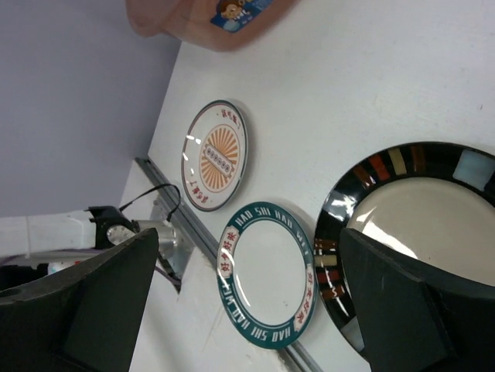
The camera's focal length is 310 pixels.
> Which way is the black-gold plate at <462, 166> from the fingertips, left or right, and how far, in m?
0.184 meters right
> How far forward, along the gripper's axis, is the black-gold plate at <462, 166> from the tips of the jaws, in m?
0.102 meters
